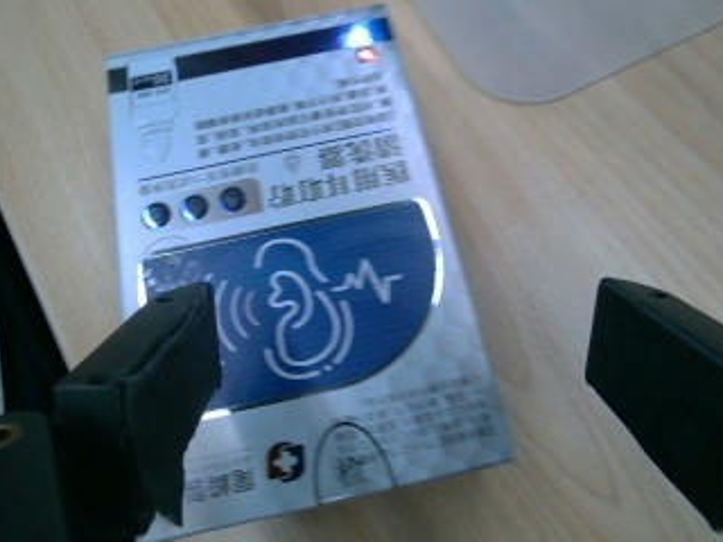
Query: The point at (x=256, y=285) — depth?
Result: About 0.124 m.
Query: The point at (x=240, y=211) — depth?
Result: About 0.130 m.
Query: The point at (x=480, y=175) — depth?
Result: About 0.171 m.
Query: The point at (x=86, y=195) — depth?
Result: About 0.174 m.
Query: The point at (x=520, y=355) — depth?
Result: About 0.152 m.
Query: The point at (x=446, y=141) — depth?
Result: About 0.175 m.
